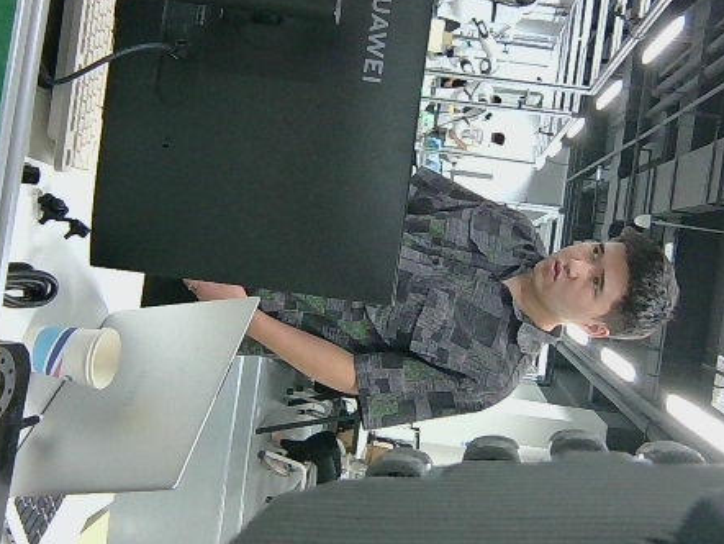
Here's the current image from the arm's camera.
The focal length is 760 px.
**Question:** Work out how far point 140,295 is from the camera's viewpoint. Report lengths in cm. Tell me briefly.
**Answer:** Point 140,295 is at a depth of 107.6 cm.

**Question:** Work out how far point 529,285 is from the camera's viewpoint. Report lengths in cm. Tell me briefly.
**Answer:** Point 529,285 is at a depth of 120.6 cm.

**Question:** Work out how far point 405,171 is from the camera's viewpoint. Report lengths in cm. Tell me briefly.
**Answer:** Point 405,171 is at a depth of 77.4 cm.

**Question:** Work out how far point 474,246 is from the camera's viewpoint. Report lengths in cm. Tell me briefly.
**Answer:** Point 474,246 is at a depth of 124.2 cm.

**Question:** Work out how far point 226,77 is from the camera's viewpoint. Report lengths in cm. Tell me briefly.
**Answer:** Point 226,77 is at a depth of 78.7 cm.

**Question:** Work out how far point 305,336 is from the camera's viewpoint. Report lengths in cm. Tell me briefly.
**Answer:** Point 305,336 is at a depth of 121.8 cm.

